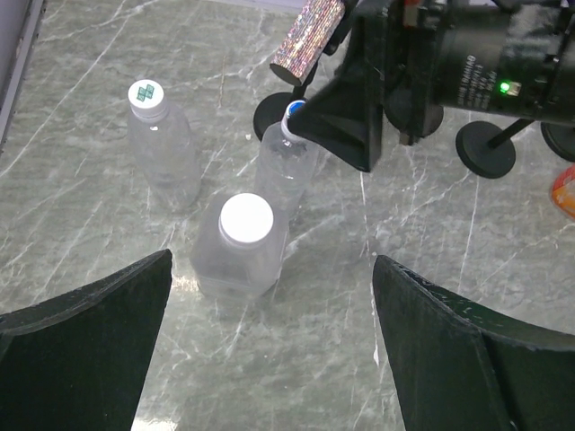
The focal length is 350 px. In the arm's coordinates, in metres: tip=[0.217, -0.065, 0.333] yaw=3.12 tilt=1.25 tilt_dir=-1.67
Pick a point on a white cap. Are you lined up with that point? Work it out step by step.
White cap: at (246, 217)
Going straight down, the gripper lands at: (228, 319)
Offset right in the picture ≈ -0.003 m
Offset up in the picture ≈ 0.054 m
Picture right, in the arm's axes = (cos(yaw), sin(yaw)) = (cos(3.12), sin(3.12)) = (-1.000, 0.022)
Picture up, in the arm's axes = (-sin(yaw), cos(yaw)) = (-0.022, -1.000)
Move = offset right * picture right + offset up * picture up = -0.003 * (-1.000, 0.022) + 0.054 * (-0.022, -1.000) = (0.002, -0.054) m
Goal = tip + move = (0.217, -0.065) + (0.002, -0.054) = (0.219, -0.119) m
Length of the move = sqrt(0.002^2 + (-0.054)^2) = 0.054 m
Lined up (within 0.02 m)? 0.054 >= 0.02, so no
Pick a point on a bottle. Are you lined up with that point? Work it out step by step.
Bottle: at (160, 138)
Going straight down, the gripper lands at: (228, 319)
Offset right in the picture ≈ -0.082 m
Offset up in the picture ≈ 0.146 m
Picture right, in the arm's axes = (cos(yaw), sin(yaw)) = (cos(3.12), sin(3.12)) = (-1.000, 0.022)
Picture up, in the arm's axes = (-sin(yaw), cos(yaw)) = (-0.022, -1.000)
Move = offset right * picture right + offset up * picture up = -0.082 * (-1.000, 0.022) + 0.146 * (-0.022, -1.000) = (0.079, -0.148) m
Goal = tip + move = (0.217, -0.065) + (0.079, -0.148) = (0.296, -0.213) m
Length of the move = sqrt(0.079^2 + (-0.148)^2) = 0.168 m
Lined up (within 0.02 m)? 0.168 >= 0.02, so no
